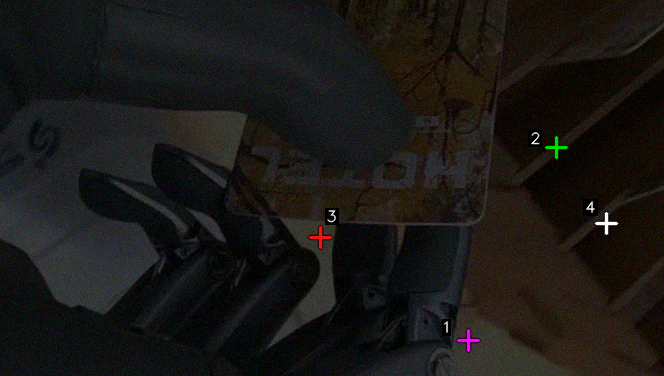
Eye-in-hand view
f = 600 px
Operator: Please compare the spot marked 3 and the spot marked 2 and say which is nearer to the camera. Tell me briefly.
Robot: Should be the spot marked 2.
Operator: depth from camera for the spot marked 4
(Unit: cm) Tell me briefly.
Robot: Roughly 21.9 centimetres.
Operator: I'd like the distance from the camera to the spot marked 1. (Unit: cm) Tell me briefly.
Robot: About 30.0 centimetres from the camera.
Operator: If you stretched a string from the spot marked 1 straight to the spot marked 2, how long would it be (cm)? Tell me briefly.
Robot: My estimate is 14.6 centimetres.
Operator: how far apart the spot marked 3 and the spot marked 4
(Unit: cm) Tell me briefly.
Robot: The distance is about 11.6 centimetres.
